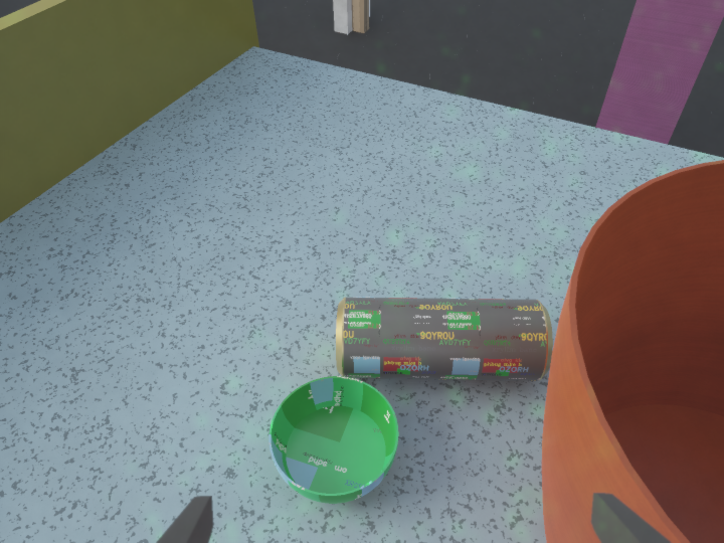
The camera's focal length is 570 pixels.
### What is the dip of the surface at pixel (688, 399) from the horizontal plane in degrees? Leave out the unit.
76

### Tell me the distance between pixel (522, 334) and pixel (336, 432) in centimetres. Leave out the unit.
13.0

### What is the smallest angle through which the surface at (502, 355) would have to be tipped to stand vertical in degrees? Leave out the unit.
31

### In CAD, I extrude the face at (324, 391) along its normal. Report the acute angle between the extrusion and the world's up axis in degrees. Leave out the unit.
77

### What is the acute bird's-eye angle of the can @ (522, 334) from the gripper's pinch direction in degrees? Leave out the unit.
2

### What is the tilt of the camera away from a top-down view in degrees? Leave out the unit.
44

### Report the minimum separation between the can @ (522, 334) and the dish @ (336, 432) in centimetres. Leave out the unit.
0.4

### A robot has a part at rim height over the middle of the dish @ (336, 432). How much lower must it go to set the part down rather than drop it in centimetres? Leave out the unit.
2.4

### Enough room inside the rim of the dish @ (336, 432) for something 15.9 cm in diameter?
No

